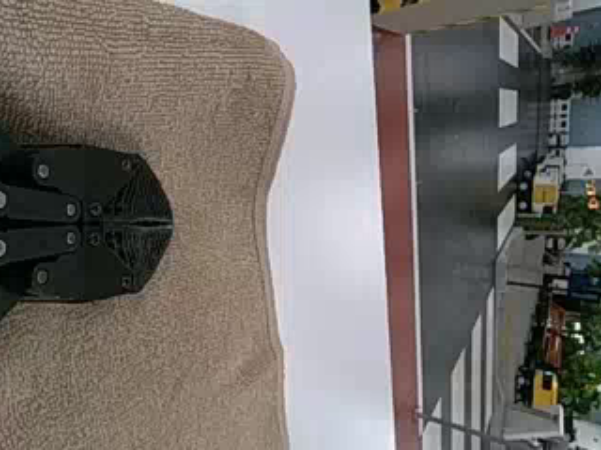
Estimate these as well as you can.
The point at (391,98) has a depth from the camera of 243.8 cm.
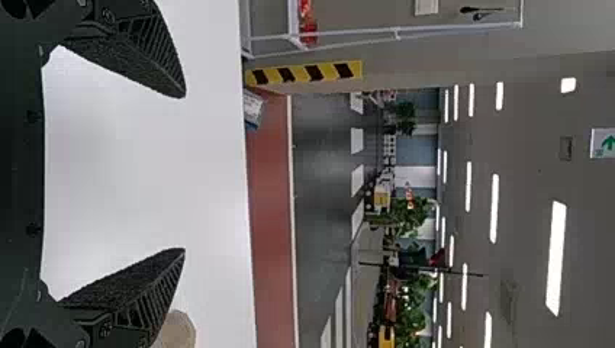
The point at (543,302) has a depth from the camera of 375.9 cm.
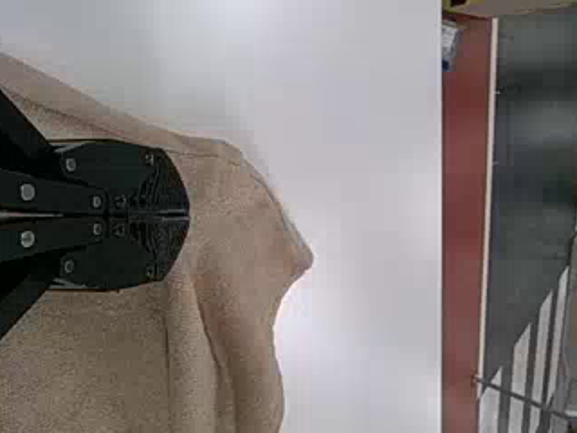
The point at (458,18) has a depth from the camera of 225.7 cm.
